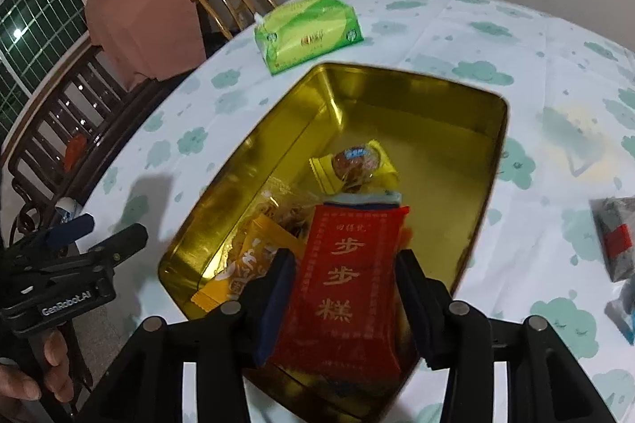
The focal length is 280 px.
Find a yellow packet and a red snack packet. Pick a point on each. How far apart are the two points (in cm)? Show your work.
Yellow packet: pixel (365, 165), depth ≈ 20.2 cm
Red snack packet: pixel (340, 322), depth ≈ 11.3 cm
Offset in the image plane ≈ 7.8 cm
Depth offset = 20.2 − 11.3 = 8.9 cm
Straight-line distance = √(offset in the image plane² + depth offset²) = √(7.8² + 8.9²) = 11.8 cm
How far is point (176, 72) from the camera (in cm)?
162.1
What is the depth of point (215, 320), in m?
0.068
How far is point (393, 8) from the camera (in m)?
0.387
